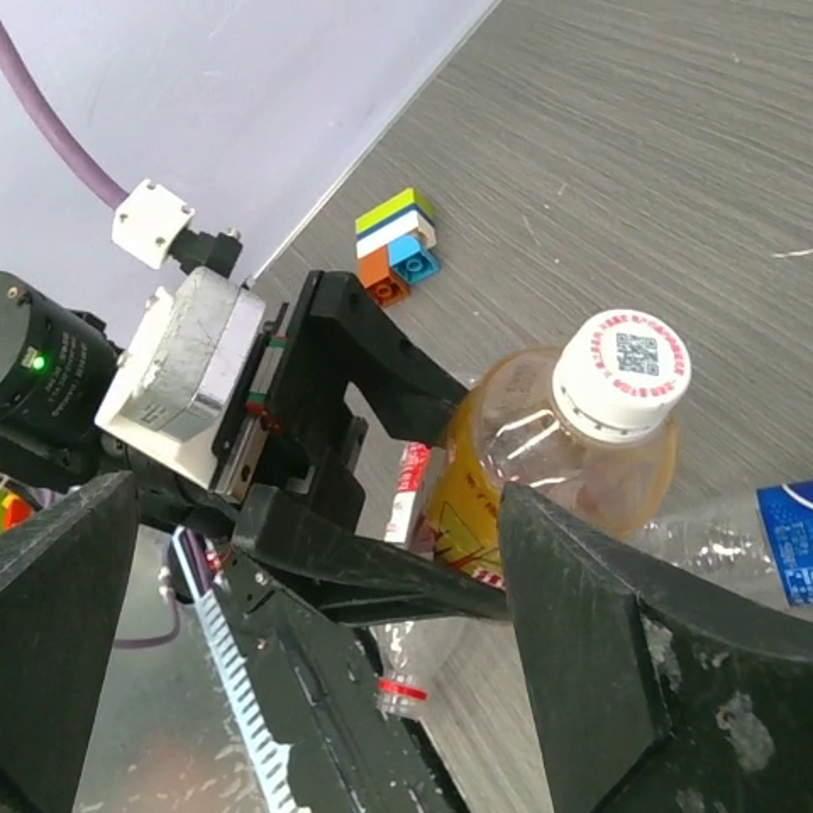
Question: Would it be wrong to say the gold-labelled bottle at column 564, row 431 is in the right half of the picture?
Answer: No.

Question: Is the gold-labelled bottle at column 564, row 431 farther from the right or left edge of the photo?
Answer: Left.

